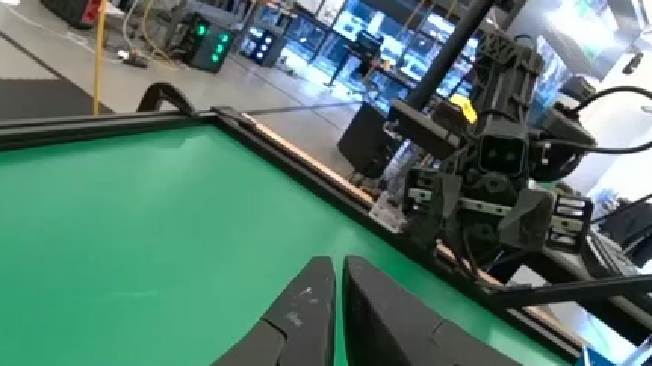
how far between the spot at pixel (124, 360) and the spot at pixel (548, 12)
Give it in metres. Reply in plain English. Answer: roughly 1.14 meters
So how far away from us is the spot at pixel (548, 12) in this picture? Give it in metres. Reply in plain English. Answer: Around 1.12 meters.
The spot at pixel (651, 55) is less than 7 meters from camera, true? Reply YES or NO. Answer: YES
Tell me which of the spot at pixel (211, 29) and the spot at pixel (522, 269) sits nearer to the lens. Reply in plain English. Answer: The spot at pixel (522, 269) is closer to the camera.
